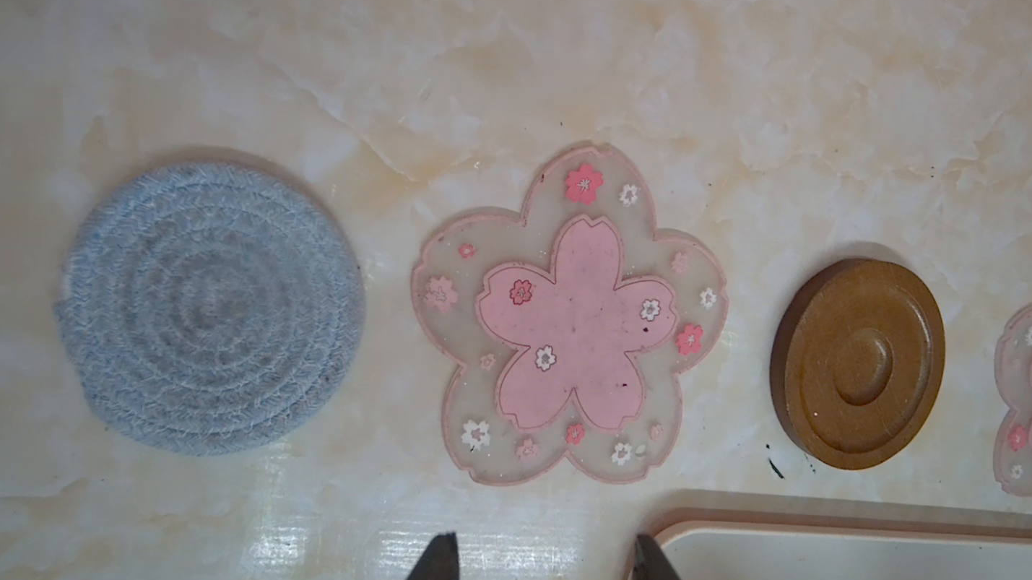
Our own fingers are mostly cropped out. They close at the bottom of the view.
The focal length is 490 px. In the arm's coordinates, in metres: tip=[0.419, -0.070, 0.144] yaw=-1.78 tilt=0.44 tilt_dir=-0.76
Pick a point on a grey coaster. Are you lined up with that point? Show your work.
Grey coaster: at (209, 312)
Going straight down, the gripper lands at: (470, 372)
Gap right in the image ~ -0.101 m
Gap up in the image ~ 0.031 m
Image right, in the arm's axes = (cos(yaw), sin(yaw)) = (cos(-1.78), sin(-1.78)) = (-0.208, -0.978)
Image up, in the arm's axes = (-sin(yaw), cos(yaw)) = (0.978, -0.208)
Move = gap right * image right + gap up * image up = -0.101 * (-0.208, -0.978) + 0.031 * (0.978, -0.208) = (0.051, 0.092) m
Goal = tip + move = (0.419, -0.070) + (0.051, 0.092) = (0.470, 0.022) m
Length of the move = sqrt(0.051**2 + 0.092**2) = 0.105 m
Lined up (within 0.02 m)? 0.105 >= 0.02, so no
